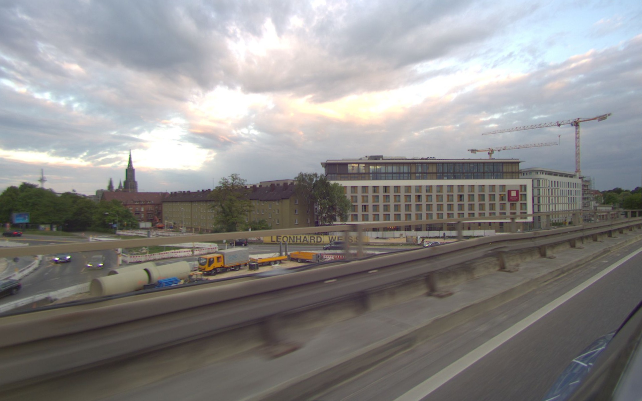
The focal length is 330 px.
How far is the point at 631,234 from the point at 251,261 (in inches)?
1727

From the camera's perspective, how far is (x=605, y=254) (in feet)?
29.2

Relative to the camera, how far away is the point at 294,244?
2955 inches

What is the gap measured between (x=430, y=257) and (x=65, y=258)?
194 ft

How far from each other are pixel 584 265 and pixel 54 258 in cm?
6948

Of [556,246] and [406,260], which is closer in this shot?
[556,246]

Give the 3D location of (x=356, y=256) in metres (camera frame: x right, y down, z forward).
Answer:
(7.03, 10.25, 59.15)

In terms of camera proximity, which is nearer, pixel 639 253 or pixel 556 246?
pixel 556 246

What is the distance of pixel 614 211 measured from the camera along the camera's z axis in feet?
44.1

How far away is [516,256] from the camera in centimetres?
673

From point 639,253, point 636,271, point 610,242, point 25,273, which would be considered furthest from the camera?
point 25,273

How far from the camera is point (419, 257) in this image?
5812cm

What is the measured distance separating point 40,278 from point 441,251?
60974 millimetres

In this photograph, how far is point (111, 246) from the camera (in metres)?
65.1

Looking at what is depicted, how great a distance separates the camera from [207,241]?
7790 centimetres

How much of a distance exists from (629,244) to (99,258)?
188 ft

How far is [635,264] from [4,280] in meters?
51.7

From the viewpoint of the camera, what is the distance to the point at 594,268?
725 centimetres

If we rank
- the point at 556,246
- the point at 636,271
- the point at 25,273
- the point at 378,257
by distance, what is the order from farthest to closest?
the point at 378,257
the point at 25,273
the point at 556,246
the point at 636,271

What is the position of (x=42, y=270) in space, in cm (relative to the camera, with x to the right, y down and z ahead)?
(-3856, 993, 4663)

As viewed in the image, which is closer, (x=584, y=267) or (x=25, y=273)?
(x=584, y=267)

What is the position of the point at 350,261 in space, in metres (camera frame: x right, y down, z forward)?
(5.65, 10.45, 55.77)

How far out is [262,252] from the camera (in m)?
63.3
